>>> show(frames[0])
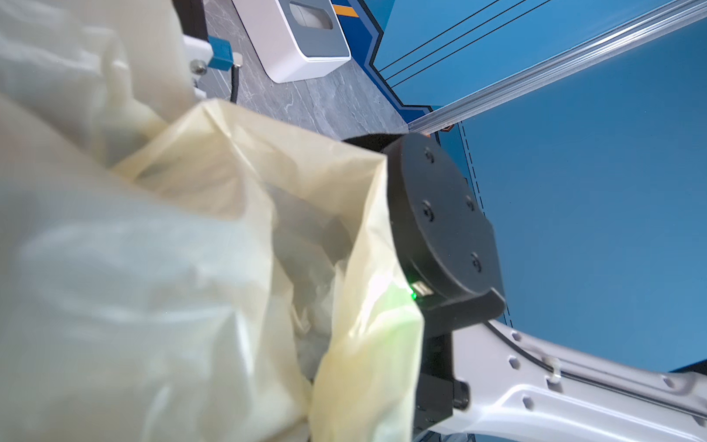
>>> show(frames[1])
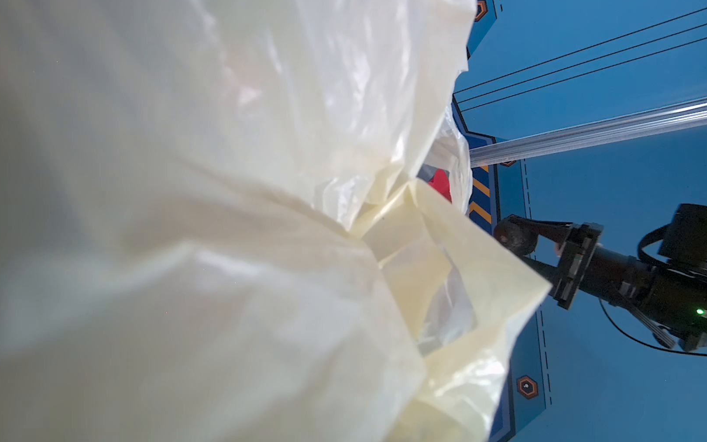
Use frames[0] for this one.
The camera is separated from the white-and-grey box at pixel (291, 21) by 36.5 cm.
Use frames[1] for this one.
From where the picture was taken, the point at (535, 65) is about 67.3 cm away.
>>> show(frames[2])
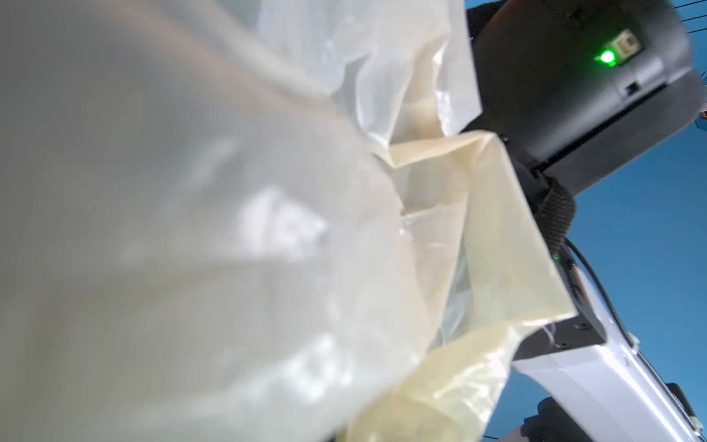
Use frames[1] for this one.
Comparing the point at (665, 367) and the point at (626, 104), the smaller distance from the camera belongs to the point at (665, 367).
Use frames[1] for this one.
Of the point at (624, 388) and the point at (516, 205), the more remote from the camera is the point at (516, 205).
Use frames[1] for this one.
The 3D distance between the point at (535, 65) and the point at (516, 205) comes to 35.7 cm.
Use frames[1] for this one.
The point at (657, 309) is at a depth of 33.2 cm.
